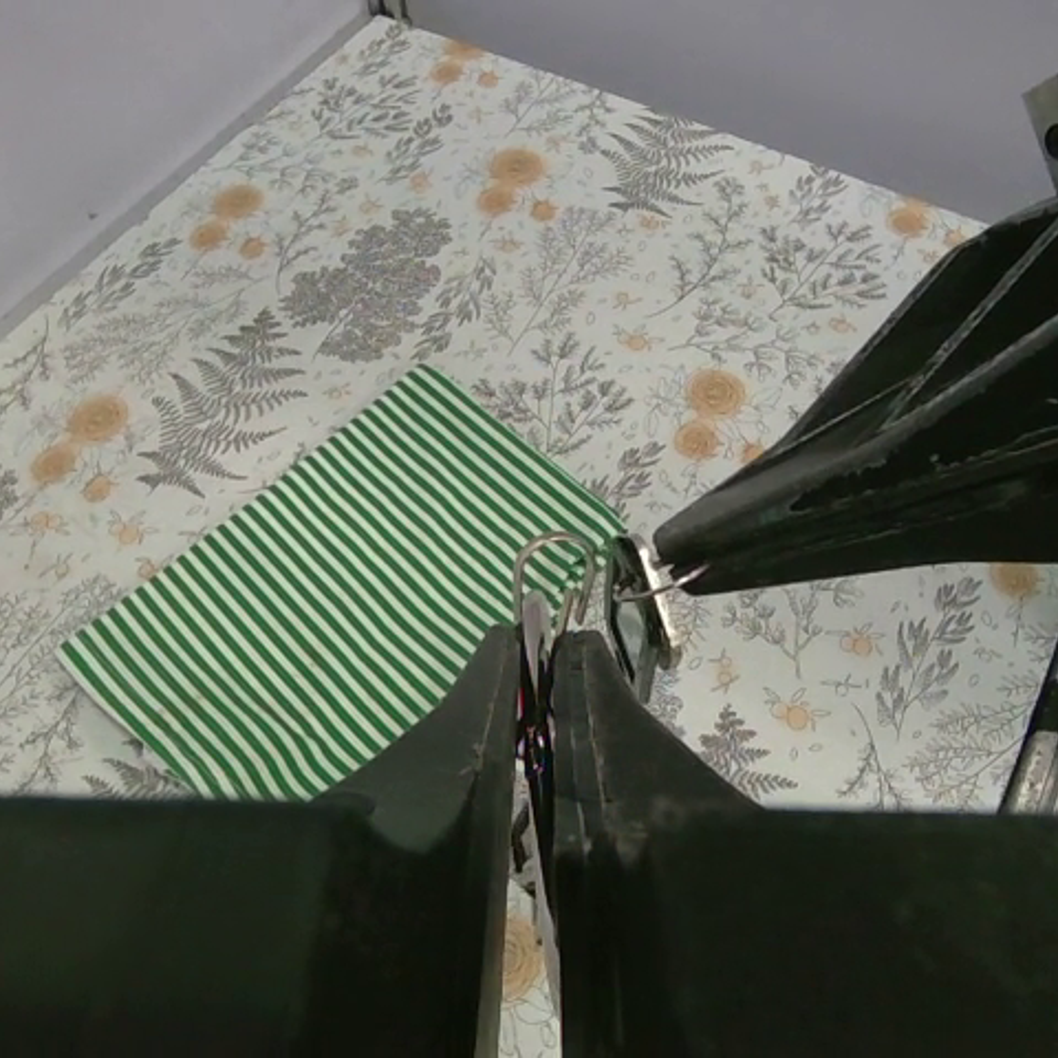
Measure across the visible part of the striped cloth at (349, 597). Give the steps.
Physical span ≈ 26.1 cm
Opposite edges: (154, 751), (535, 451)
Apparent span = √((535 − 154)² + (751 − 451)²) = 485 px
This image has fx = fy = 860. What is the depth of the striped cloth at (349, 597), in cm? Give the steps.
Depth = focal length × physical span ÷ apparent span = 860 × 26.1 ÷ 485 = 46.3 cm
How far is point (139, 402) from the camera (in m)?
0.573
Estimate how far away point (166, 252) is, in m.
0.642
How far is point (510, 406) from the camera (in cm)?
56.3
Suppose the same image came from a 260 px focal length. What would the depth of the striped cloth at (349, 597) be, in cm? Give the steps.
Depth = focal length × physical span ÷ apparent span = 260 × 26.1 ÷ 485 = 14.0 cm
